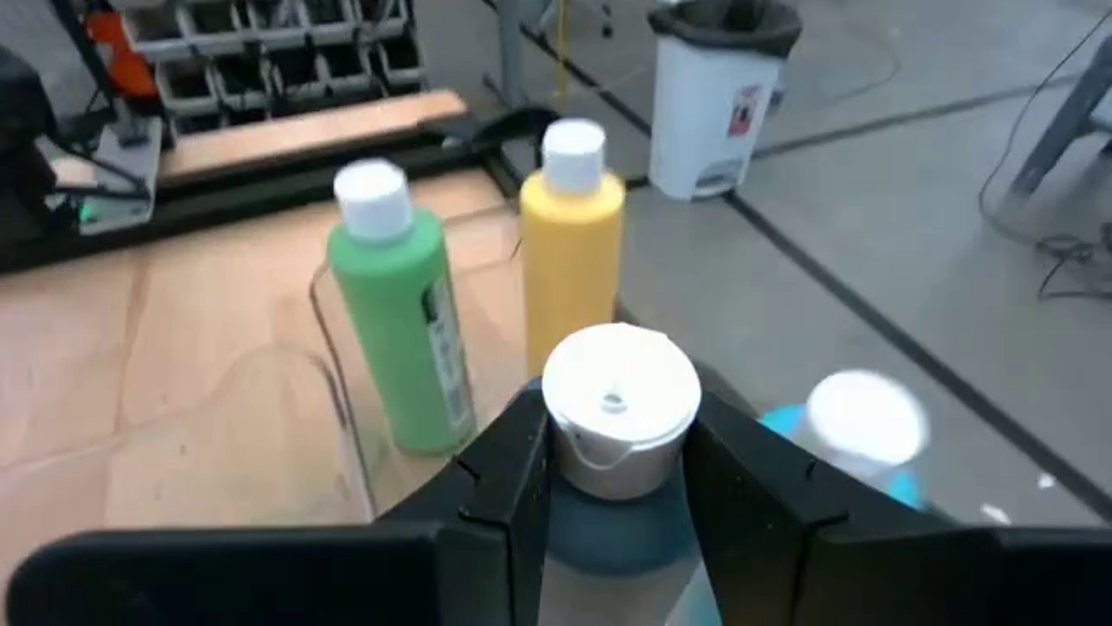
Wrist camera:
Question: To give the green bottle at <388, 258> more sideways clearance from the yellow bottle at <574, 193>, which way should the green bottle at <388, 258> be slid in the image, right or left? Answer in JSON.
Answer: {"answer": "left"}

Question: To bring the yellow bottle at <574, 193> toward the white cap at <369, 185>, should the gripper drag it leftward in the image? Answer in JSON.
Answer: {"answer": "yes"}

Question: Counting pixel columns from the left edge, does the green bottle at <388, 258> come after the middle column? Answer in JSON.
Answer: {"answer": "no"}

